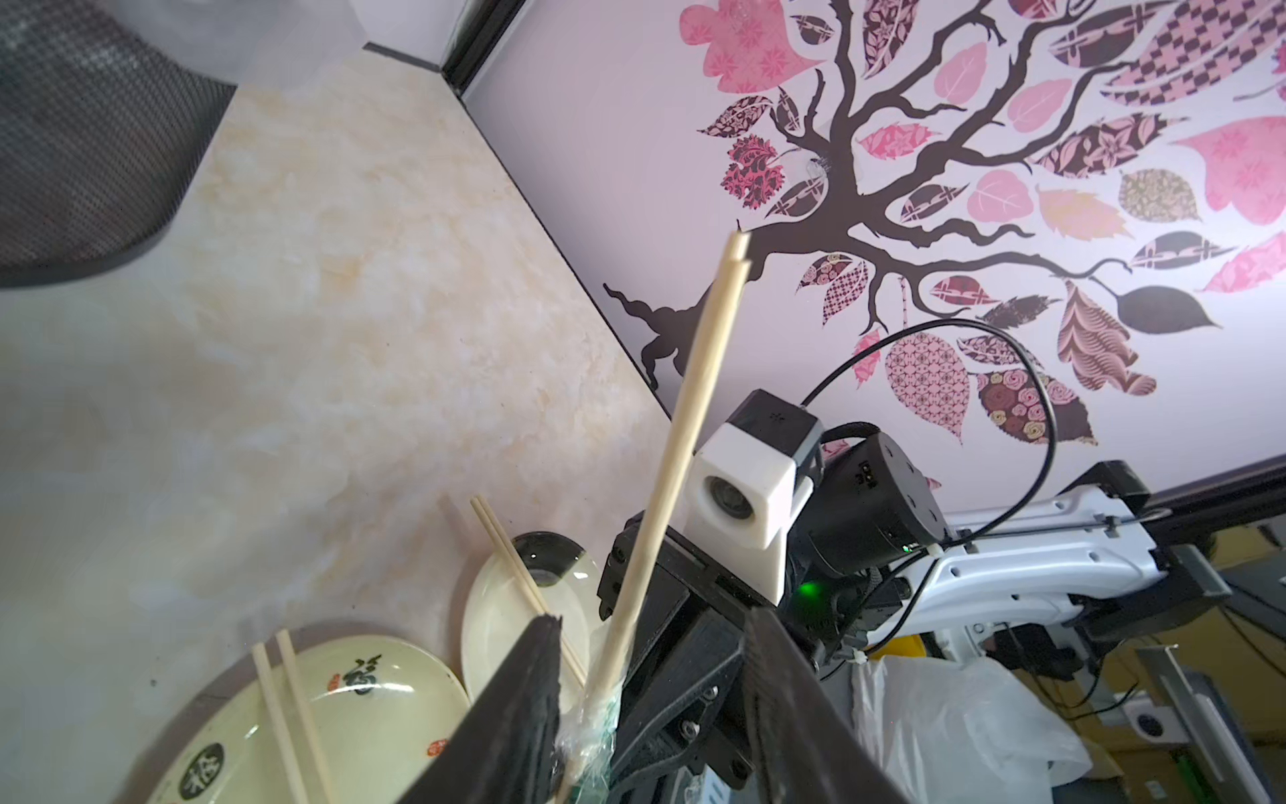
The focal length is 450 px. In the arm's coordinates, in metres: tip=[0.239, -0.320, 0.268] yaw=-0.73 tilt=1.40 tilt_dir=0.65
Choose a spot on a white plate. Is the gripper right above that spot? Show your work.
White plate: pixel (386, 696)
Spot straight below the gripper: (251, 798)
Error right in the image ≈ 0.042 m
Error up in the image ≈ 0.047 m
Image right, in the arm's axes = (cos(yaw), sin(yaw)) = (cos(-0.73), sin(-0.73)) = (0.745, -0.667)
Image up, in the arm's axes = (-sin(yaw), cos(yaw)) = (0.667, 0.745)
Move = error right * image right + error up * image up = 0.042 * (0.745, -0.667) + 0.047 * (0.667, 0.745) = (0.063, 0.007) m
Goal = tip + move = (0.239, -0.320) + (0.063, 0.007) = (0.302, -0.313) m
Length of the move = sqrt(0.063^2 + 0.007^2) = 0.063 m
Lined up (within 0.02 m)? 0.063 >= 0.02, so no
